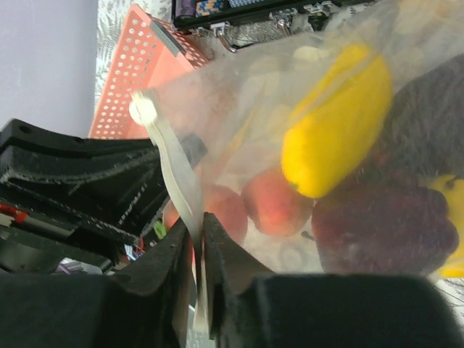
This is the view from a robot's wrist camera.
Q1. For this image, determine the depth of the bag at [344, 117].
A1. Maybe 18.6 centimeters.

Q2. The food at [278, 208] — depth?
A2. Looks like 17.2 centimeters.

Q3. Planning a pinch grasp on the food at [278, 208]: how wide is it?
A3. Best guess: 3.8 centimeters.

